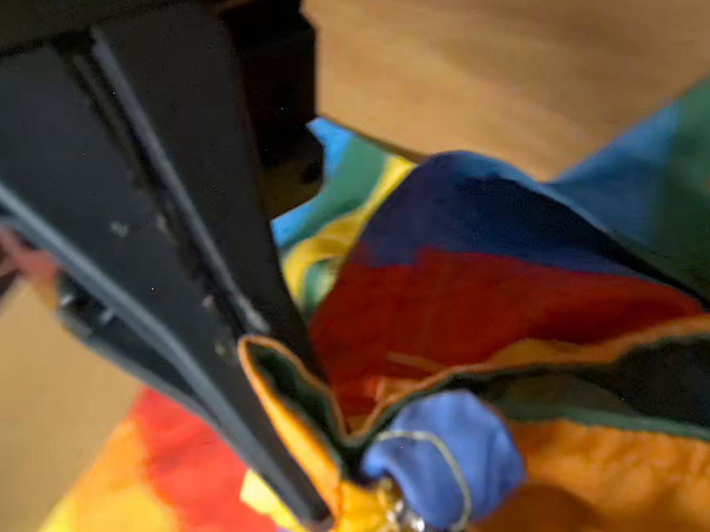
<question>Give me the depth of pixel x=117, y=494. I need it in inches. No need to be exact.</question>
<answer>14 in.</answer>
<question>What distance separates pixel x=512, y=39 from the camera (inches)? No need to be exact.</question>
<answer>12 in from the camera.</answer>
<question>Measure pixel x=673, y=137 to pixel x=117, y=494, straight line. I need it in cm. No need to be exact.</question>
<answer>35 cm or so.</answer>
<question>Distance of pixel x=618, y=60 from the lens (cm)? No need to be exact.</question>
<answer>About 26 cm from the camera.</answer>
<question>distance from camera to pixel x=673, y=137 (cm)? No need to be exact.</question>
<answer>The depth is 20 cm.</answer>
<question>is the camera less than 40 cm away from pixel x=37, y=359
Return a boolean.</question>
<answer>false</answer>
